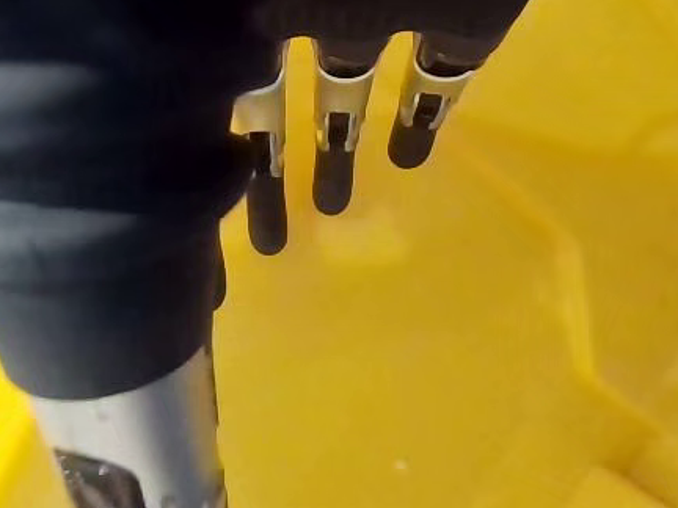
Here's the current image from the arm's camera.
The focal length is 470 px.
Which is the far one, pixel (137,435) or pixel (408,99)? pixel (408,99)
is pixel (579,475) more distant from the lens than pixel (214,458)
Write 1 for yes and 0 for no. 1
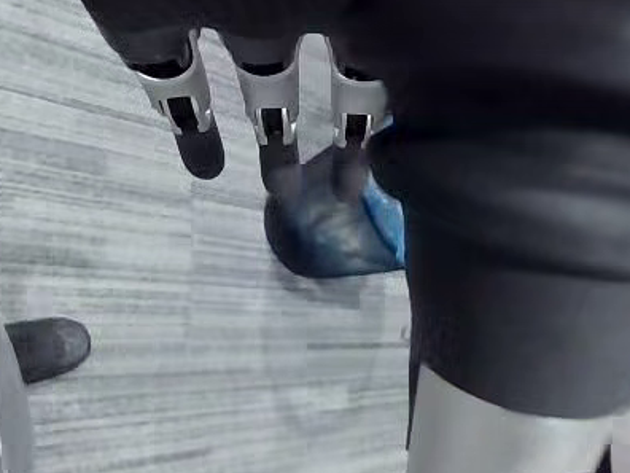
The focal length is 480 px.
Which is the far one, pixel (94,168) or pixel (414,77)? pixel (94,168)
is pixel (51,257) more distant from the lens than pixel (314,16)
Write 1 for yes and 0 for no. 1
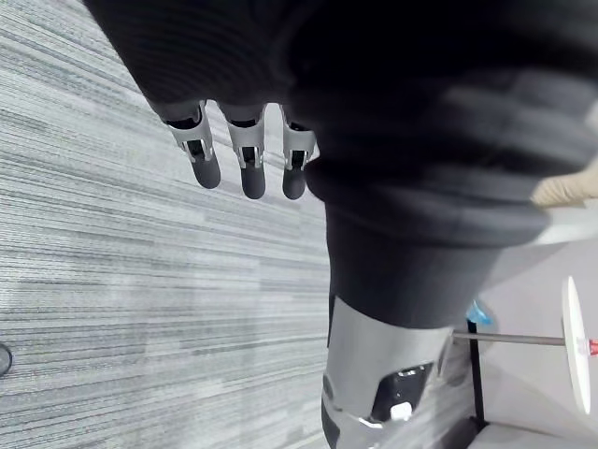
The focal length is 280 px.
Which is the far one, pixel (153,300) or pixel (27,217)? pixel (153,300)
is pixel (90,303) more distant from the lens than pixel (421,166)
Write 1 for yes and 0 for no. 1
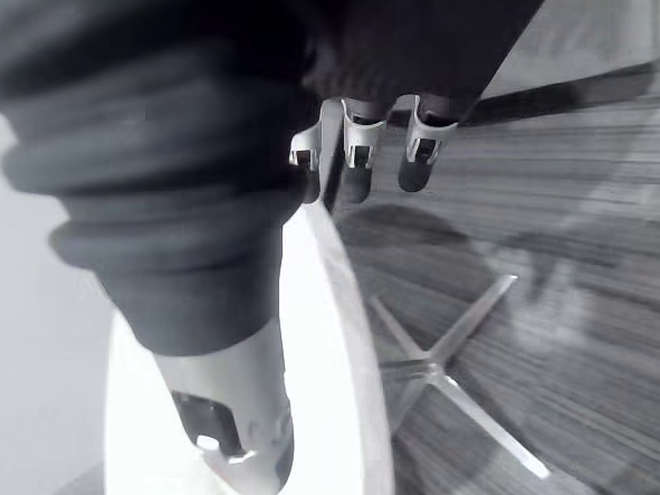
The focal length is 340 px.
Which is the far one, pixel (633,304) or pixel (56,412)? pixel (56,412)
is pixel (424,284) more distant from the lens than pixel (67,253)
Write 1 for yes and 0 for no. 1
